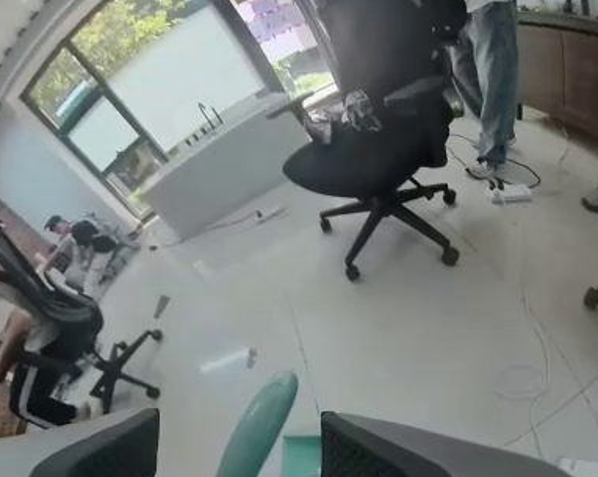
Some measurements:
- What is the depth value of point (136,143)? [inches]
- It's 165.7 in away.
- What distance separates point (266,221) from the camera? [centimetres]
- 253.1 cm or so.
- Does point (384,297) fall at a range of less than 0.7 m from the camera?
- No
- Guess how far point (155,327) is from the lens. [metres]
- The depth is 1.960 m.
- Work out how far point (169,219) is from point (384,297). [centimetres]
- Around 280.4 cm, point to point.
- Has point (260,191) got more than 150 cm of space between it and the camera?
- Yes
